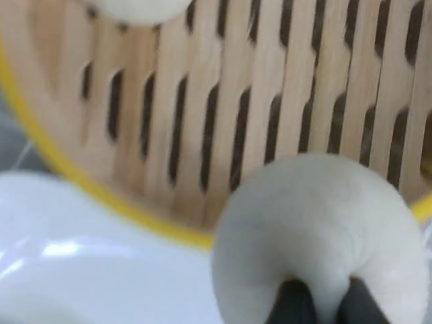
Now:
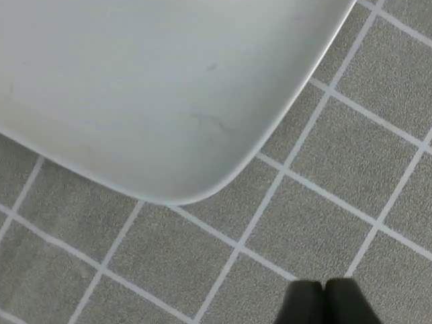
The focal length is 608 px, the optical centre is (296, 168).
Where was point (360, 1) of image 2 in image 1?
out of view
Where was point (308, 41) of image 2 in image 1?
out of view
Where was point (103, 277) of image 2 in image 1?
out of view
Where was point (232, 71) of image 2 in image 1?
out of view
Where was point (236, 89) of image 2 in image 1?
out of view
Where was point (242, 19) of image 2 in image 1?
out of view
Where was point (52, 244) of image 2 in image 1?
out of view
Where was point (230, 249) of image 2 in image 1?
out of view
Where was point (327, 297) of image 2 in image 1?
on the gripper
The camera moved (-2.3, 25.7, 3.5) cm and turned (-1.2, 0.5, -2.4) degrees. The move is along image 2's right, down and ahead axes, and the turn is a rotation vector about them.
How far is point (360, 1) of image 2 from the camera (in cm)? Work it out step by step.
Match in image 1: out of view, so can't triangulate
Depth by eye ≈ 27.3 cm
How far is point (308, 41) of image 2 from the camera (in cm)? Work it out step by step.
Match in image 1: out of view, so can't triangulate
Depth by eye ≈ 26.0 cm
